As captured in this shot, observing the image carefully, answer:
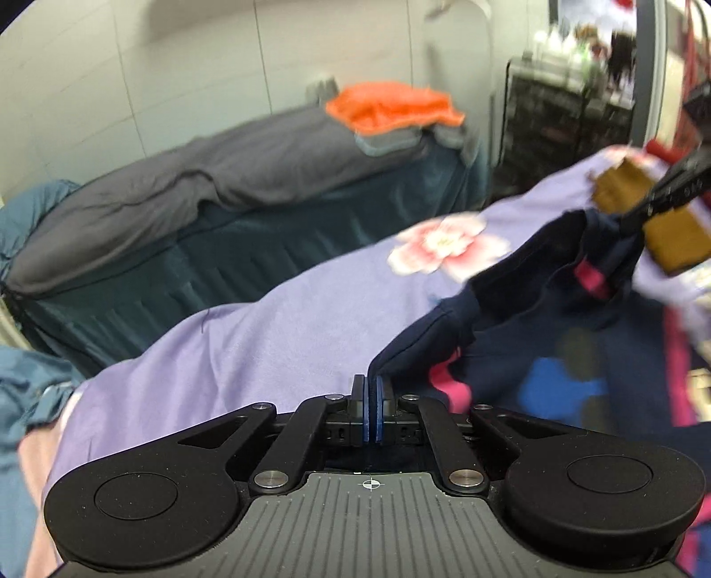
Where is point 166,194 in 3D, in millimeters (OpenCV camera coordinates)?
(-473, -265, 651)

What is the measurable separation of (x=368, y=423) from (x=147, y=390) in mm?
256

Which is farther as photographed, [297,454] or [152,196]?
[152,196]

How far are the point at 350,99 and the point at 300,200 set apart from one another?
40.0 cm

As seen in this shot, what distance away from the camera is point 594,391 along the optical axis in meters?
0.219

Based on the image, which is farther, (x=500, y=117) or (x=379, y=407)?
(x=500, y=117)

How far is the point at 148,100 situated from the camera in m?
0.860

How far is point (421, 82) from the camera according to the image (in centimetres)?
112.1

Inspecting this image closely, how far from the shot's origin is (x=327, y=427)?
9.8 cm

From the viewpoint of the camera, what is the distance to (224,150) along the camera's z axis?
0.798 m

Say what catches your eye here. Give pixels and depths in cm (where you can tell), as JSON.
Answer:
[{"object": "folded brown garment", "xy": [667, 236]}, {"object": "dark shelf rack", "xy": [565, 125], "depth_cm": 91.0}, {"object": "flat navy T-shirt", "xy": [525, 311]}, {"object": "lilac bedsheet", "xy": [276, 338], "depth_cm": 30.8}]

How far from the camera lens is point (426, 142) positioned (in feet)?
2.111

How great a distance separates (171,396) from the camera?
252 millimetres

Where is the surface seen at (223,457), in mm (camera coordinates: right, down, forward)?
(-33, 35, 66)

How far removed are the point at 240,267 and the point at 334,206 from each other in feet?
0.861

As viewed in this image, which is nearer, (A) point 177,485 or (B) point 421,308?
(A) point 177,485

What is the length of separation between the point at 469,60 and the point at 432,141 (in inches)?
34.38

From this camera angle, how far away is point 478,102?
1.230m
